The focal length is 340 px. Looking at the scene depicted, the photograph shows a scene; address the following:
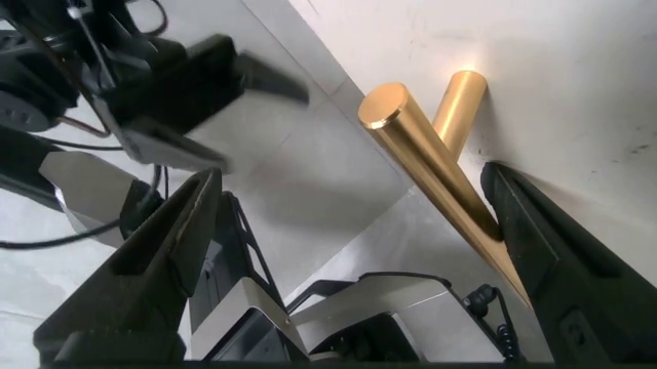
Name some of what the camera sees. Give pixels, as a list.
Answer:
- handle (431, 154)

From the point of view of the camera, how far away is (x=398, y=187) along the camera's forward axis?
890 mm

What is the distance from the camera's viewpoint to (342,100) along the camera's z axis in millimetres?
688

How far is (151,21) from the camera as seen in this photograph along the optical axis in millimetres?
520
